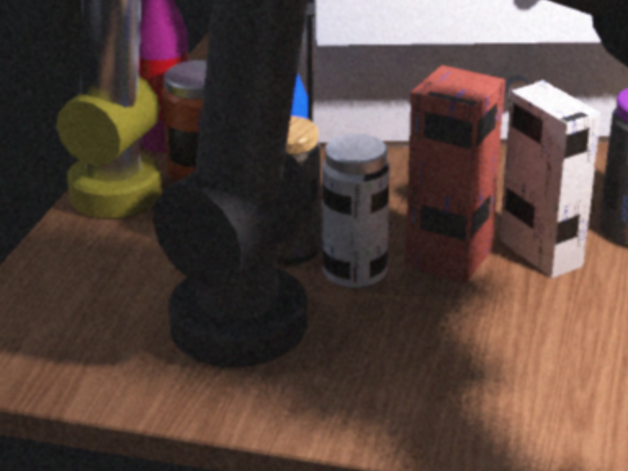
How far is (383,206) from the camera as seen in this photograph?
119.0 centimetres

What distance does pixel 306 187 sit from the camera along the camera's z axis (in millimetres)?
1115

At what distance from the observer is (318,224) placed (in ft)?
4.119

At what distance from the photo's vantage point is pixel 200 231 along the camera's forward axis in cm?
107.1

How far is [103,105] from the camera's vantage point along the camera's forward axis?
1284mm

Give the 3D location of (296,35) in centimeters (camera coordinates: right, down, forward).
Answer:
(-1.3, -15.5, 98.6)

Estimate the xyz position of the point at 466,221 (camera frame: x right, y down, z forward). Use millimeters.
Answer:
(145, -13, 1199)

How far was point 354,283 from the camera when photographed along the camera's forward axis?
1221 millimetres

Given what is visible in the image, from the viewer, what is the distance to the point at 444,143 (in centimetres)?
116.9

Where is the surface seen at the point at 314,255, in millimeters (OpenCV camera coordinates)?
(1, 20, 1268)

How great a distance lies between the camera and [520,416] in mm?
1067

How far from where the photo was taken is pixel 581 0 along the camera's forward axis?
0.923 metres
